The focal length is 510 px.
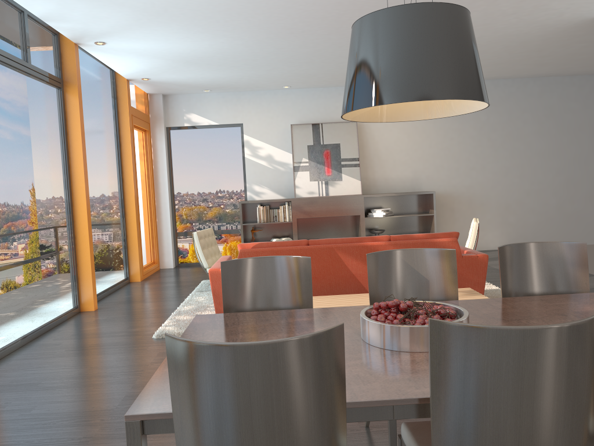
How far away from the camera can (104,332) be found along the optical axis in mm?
5125

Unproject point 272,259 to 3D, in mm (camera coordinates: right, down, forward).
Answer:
(-135, 223, 2814)

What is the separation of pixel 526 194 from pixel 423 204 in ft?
6.53

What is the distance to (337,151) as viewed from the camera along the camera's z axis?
925 centimetres

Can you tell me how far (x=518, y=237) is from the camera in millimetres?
9643

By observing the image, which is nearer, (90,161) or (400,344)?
(400,344)

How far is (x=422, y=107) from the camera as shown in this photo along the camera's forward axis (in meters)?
2.27

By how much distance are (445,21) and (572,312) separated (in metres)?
1.42

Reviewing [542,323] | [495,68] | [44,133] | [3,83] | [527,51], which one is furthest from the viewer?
[495,68]

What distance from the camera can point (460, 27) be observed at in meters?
1.81

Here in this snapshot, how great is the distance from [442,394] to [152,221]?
8358mm

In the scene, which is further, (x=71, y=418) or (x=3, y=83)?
(x=3, y=83)

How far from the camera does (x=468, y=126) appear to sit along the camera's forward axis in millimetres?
9507

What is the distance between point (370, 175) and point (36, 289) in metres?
6.09

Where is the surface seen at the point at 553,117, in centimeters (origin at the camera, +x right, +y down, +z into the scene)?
(476, -188, 953)

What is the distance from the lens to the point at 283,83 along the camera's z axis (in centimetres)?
889

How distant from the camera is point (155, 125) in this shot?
30.4 ft

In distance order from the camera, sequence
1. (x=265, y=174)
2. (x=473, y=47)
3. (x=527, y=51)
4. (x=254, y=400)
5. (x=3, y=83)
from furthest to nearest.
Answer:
(x=265, y=174), (x=527, y=51), (x=3, y=83), (x=473, y=47), (x=254, y=400)

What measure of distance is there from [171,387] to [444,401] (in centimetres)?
72

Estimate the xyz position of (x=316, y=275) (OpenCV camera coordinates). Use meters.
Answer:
(0.18, 0.53, 4.75)

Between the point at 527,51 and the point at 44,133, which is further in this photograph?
the point at 527,51

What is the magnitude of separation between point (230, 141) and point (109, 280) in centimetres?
349

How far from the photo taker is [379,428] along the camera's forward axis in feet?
9.20
